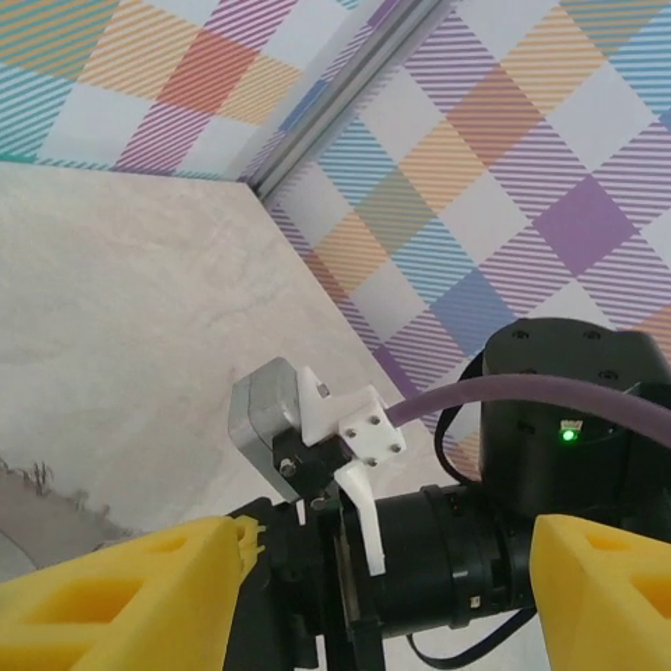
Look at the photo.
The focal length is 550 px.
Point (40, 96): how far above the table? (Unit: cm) Its height is 5.7 cm.
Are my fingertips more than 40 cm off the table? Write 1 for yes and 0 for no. 0.
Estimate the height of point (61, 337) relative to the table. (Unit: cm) Its height is 0.0 cm.
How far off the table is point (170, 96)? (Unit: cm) It's 8.8 cm up.
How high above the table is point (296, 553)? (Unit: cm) It's 17.4 cm up.
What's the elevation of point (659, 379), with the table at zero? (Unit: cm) It's 31.3 cm up.
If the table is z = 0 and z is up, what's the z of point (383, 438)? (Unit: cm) It's 24.1 cm up.
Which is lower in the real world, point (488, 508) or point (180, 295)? Point (180, 295) is lower.
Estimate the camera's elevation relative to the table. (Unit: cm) It's 33.7 cm up.
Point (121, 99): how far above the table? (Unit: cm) It's 7.1 cm up.
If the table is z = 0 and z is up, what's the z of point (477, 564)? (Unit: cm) It's 21.6 cm up.
